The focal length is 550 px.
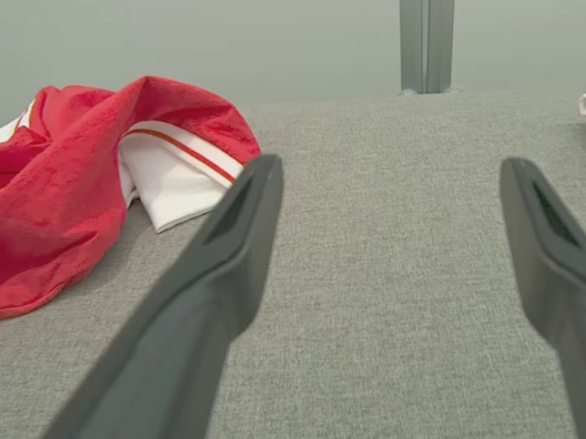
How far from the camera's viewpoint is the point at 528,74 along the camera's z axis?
2.533 feet

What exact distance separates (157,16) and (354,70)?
290 millimetres

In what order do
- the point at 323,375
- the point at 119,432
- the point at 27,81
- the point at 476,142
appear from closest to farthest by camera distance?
the point at 119,432, the point at 323,375, the point at 476,142, the point at 27,81

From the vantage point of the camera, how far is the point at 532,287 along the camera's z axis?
0.08 meters

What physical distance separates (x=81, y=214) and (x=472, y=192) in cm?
22.3

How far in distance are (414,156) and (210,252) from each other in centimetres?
31.1

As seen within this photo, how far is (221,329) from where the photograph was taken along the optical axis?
82 millimetres

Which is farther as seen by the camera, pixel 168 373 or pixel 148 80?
pixel 148 80

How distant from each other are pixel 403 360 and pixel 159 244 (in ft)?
0.52

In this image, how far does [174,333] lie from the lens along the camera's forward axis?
0.07 metres

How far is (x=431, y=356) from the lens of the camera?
0.804 feet

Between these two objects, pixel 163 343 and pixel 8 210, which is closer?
pixel 163 343

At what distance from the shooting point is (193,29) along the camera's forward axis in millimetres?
765

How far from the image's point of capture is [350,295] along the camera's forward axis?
0.912 feet

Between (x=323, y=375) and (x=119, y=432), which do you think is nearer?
(x=119, y=432)

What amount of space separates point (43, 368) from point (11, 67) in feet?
2.22

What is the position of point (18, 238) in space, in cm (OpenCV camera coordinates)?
(-13.5, 0.8, 29.1)

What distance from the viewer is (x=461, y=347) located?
0.25 m

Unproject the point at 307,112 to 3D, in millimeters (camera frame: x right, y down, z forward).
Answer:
(13, -93, 463)

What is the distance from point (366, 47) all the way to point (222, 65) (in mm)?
214

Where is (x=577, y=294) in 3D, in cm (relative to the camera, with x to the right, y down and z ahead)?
(4.0, 1.1, 7.4)

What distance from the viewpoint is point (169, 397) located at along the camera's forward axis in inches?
2.70

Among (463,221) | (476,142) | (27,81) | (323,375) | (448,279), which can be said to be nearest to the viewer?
(323,375)
